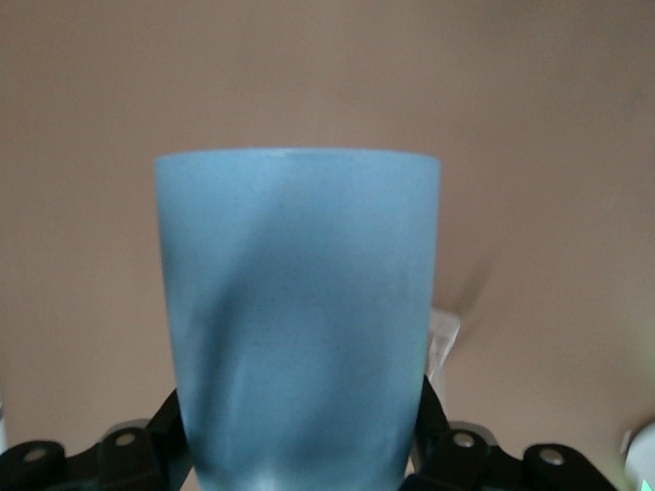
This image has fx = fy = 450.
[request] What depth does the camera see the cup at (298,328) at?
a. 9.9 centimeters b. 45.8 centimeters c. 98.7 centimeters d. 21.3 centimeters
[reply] a
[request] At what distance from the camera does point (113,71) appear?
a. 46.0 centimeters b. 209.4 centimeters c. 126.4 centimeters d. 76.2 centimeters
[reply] a
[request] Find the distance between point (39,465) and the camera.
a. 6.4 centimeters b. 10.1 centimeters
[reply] b
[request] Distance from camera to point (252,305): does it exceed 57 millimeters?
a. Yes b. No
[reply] a
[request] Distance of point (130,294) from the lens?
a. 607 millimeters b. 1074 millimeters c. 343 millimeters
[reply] a
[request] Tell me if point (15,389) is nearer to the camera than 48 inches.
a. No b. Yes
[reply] b
